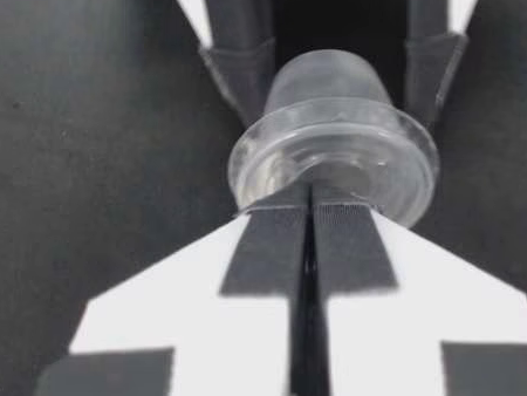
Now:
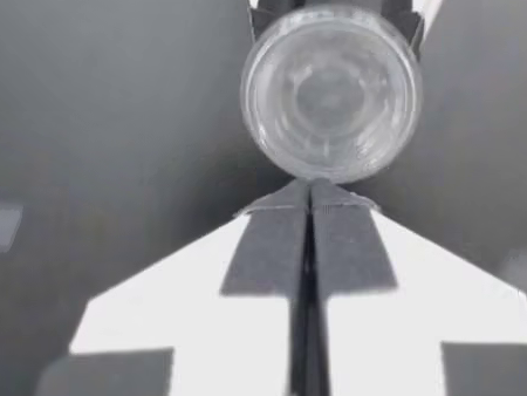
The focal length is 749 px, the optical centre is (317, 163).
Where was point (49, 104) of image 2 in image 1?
out of view
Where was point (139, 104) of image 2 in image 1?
out of view
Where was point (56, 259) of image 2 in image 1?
out of view
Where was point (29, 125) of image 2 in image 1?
out of view
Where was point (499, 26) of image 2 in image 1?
out of view
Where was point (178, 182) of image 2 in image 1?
[116, 18]
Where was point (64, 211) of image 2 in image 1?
out of view
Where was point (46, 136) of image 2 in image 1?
out of view
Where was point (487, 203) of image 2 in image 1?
out of view
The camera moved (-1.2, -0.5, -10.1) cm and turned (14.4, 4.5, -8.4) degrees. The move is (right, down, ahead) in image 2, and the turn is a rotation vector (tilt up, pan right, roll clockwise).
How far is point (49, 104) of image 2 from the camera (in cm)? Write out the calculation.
Match in image 1: out of view, so can't triangulate
Depth ≈ 32.5 cm
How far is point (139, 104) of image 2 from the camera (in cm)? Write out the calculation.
Match in image 1: out of view, so can't triangulate
Depth ≈ 32.9 cm
